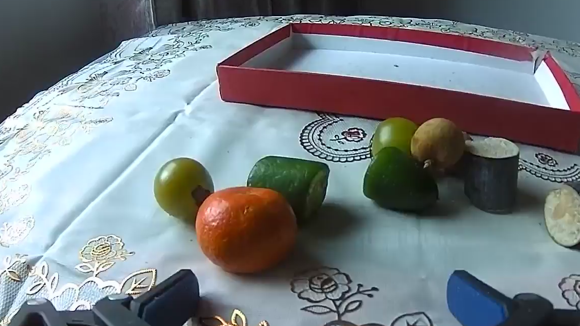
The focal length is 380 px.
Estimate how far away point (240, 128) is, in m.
0.287
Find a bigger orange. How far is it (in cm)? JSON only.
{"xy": [246, 227], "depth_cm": 14.7}
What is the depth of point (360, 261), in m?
0.170
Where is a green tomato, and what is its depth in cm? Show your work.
Position in the image: (183, 184)
Endpoints: (166, 212), (197, 161)
Size in the image = sqrt((197 - 166)^2 + (212 - 161)^2) = 60 px
True size: about 3.2 cm
Depth = focal length * true size / size in the image = 380 * 3.2 / 60 = 20.3 cm
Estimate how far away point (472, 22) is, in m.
1.104
